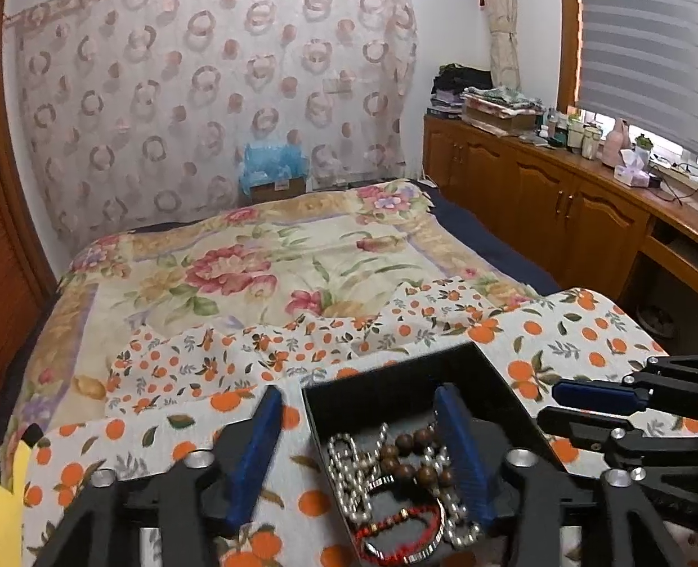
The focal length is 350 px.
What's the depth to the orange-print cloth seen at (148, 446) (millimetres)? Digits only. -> 225
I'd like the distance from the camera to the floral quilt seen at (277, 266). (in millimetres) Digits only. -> 976
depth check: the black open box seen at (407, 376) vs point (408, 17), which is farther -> point (408, 17)
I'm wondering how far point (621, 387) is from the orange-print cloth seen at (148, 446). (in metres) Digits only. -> 0.34
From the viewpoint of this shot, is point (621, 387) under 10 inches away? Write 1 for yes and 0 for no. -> 1
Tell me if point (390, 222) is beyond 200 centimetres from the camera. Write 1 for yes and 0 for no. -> 0
